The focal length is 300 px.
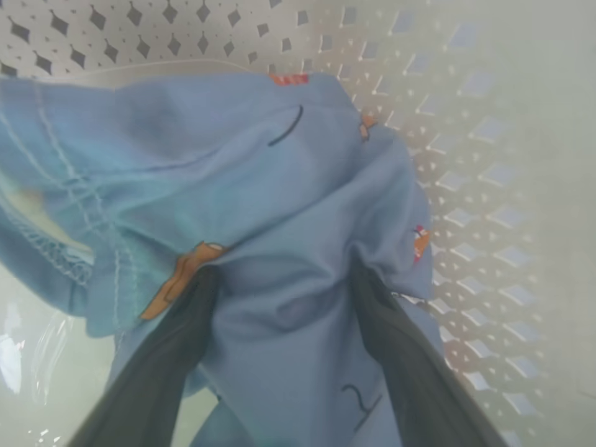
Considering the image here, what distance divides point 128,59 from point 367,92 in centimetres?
10.7

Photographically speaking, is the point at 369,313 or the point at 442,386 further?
the point at 369,313

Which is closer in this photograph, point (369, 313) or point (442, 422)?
point (442, 422)

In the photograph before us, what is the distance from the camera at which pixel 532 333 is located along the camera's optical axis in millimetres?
99

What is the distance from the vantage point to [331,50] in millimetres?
116

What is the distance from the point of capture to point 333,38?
0.367 ft

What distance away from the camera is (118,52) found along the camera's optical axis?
0.428 feet

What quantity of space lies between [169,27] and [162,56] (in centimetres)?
1.6

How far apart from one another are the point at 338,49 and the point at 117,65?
9.9 centimetres

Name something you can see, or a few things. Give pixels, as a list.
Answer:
- clothes (268, 187)

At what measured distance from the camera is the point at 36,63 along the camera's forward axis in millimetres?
118

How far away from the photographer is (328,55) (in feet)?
0.388

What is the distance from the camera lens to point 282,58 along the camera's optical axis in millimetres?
133

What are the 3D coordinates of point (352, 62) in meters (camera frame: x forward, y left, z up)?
(0.113, -0.020, 0.059)

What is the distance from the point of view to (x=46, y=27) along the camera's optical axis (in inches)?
4.19

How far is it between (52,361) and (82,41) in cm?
16.5

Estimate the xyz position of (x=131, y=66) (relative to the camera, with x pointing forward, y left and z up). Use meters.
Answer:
(0.139, 0.076, 0.073)

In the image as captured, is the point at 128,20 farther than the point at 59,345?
No
